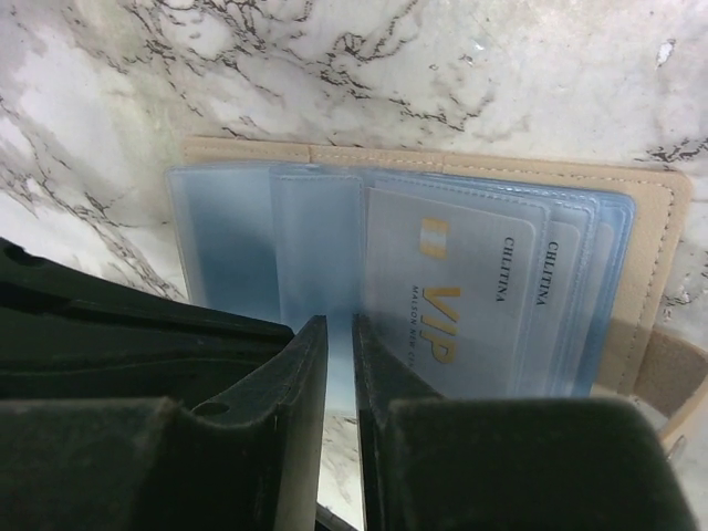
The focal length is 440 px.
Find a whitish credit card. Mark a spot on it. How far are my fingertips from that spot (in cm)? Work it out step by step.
Where the fingertips would meet: pixel (339, 325), depth ≈ 14.9 cm
Whitish credit card: pixel (448, 268), depth ≈ 12.5 cm
Forward = object depth − fingertip depth = 12.5 − 14.9 = -2.4 cm
Right of the fingertips ≈ 3.2 cm
Down from the fingertips ≈ -1.9 cm
Straight-line distance = √(forward² + right² + down²) = √((-2.4)² + 3.2² + (-1.9)²) = 4.4 cm
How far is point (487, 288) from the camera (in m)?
0.120
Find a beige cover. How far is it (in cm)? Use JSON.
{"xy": [647, 364], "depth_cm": 11.4}
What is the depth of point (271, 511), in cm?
6.5
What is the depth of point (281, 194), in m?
0.143
